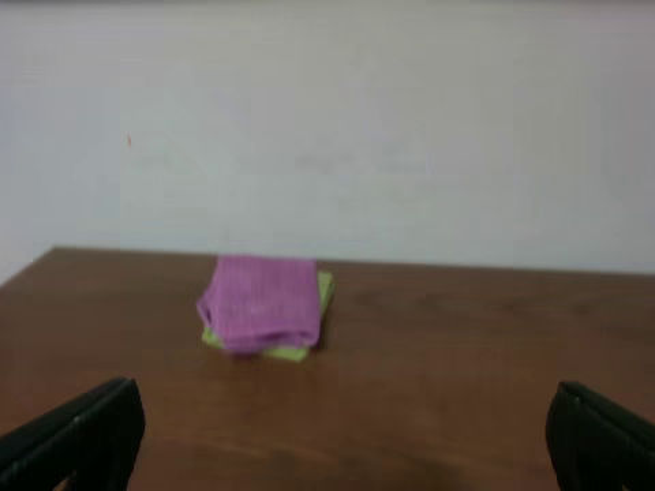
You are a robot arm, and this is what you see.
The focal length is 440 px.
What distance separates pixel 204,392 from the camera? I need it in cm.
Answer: It's roughly 46.5cm from the lens.
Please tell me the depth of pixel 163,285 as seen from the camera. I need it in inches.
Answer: Depth: 25.5in.
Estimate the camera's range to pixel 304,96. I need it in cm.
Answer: 63.7cm.
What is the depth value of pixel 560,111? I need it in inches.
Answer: That's 23.4in.
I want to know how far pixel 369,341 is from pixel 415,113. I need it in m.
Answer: Looks like 0.326m.
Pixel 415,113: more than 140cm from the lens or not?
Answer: nope
